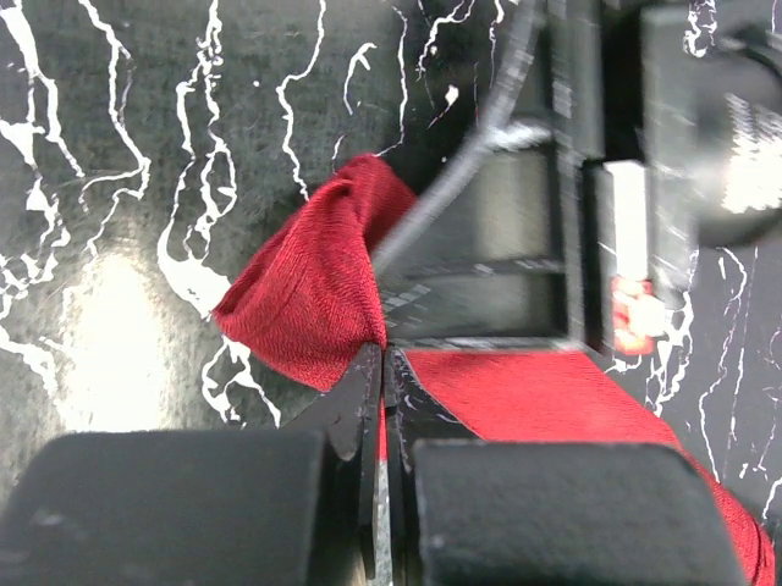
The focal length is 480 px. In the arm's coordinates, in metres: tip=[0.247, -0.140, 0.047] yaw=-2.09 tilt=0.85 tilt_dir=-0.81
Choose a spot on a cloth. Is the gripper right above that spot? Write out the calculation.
Cloth: at (302, 305)
Spot straight below the gripper: (356, 340)
Error right in the image ≈ -0.024 m
Error up in the image ≈ 0.016 m
Image right, in the arm's axes = (cos(yaw), sin(yaw)) = (cos(-2.09), sin(-2.09)) = (-0.496, -0.868)
Image up, in the arm's axes = (-sin(yaw), cos(yaw)) = (0.868, -0.496)
Move = error right · image right + error up · image up = -0.024 · (-0.496, -0.868) + 0.016 · (0.868, -0.496) = (0.026, 0.013) m
Goal = tip + move = (0.247, -0.140) + (0.026, 0.013) = (0.273, -0.127) m
Distance to move = √(0.026² + 0.013²) = 0.029 m
Lined up (within 0.02 m)? 0.029 ≥ 0.02, so no
